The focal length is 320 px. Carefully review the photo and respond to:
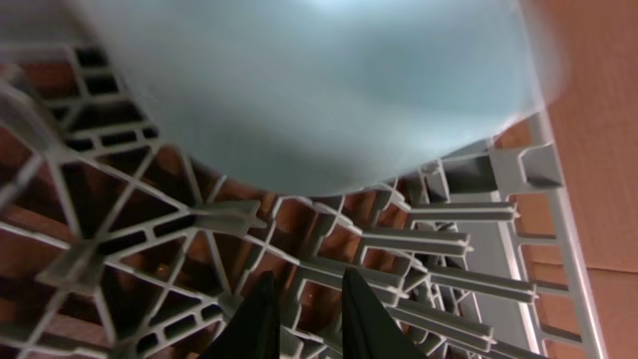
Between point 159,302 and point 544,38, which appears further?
point 544,38

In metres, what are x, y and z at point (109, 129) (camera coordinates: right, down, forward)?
(-0.092, -0.022, 0.143)

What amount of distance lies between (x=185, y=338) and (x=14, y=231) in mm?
90

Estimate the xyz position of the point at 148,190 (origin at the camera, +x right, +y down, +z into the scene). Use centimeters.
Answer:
(-8.2, 0.6, 15.7)

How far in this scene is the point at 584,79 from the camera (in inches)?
11.65

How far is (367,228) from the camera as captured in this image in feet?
0.776

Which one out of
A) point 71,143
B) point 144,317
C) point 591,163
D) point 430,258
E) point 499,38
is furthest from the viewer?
point 591,163

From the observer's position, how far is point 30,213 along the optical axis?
13.1cm

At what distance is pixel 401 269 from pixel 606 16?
0.278 metres

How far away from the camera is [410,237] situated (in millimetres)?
199

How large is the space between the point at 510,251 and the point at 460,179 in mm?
69

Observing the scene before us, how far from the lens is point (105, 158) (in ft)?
0.478

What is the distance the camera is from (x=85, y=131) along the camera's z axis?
0.139 m

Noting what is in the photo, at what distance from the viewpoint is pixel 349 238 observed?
0.803 ft

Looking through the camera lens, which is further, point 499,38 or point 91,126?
point 499,38

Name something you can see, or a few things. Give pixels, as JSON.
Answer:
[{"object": "pale blue dish", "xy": [319, 90]}]

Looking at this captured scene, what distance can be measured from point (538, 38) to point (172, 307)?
387 millimetres

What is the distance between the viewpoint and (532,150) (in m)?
0.228
